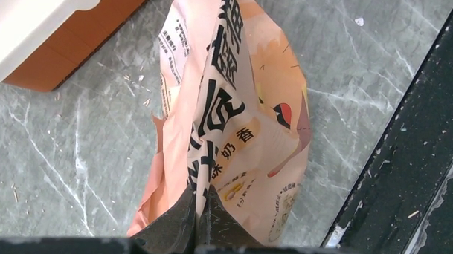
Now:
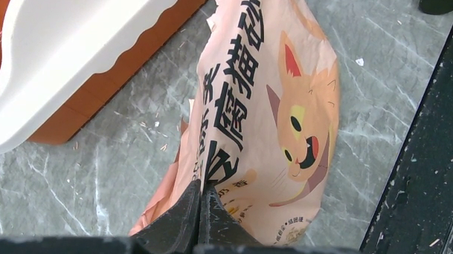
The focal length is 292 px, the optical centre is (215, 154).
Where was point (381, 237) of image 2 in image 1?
[360, 205]
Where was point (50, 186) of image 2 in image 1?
[30, 136]
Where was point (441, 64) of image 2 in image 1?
[447, 29]
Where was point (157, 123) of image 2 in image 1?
[141, 77]
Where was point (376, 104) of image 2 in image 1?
[372, 68]
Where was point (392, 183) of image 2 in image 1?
[378, 151]
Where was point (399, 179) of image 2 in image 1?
[385, 148]
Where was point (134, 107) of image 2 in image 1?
[118, 59]
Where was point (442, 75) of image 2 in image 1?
[446, 40]
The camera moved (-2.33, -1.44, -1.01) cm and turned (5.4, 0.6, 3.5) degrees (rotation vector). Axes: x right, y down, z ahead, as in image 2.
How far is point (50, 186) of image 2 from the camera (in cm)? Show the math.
Match in image 1: (30, 136)
Lens distortion: small
Corrected for the turn = (30, 136) rotated by (-5.4, -0.6, -3.5) degrees = (26, 175)
Shift in x = 26 - 50 = -24 px
Pixels from centre = 26 - 215 = -189 px
Depth = (focal length * move right - pixels from centre * move ahead) / shift = (292 * (-2.33) - (-189) * (-1.01)) / (-24) = (-680.36 - 190.89) / (-24) = -871.25 / (-24) = 36.3 cm
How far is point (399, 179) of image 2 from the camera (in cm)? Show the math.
Match in image 1: (385, 148)
Lens distortion: small
Corrected for the turn = (385, 148) rotated by (-5.4, -0.6, -3.5) degrees = (381, 165)
Shift in x = 381 - 399 = -18 px
Pixels from centre = 381 - 215 = 166 px
Depth = (focal length * move right - pixels from centre * move ahead) / shift = (292 * (-2.33) - 166 * (-1.01)) / (-18) = (-680.36 - (-167.66)) / (-18) = -512.7 / (-18) = 28.5 cm
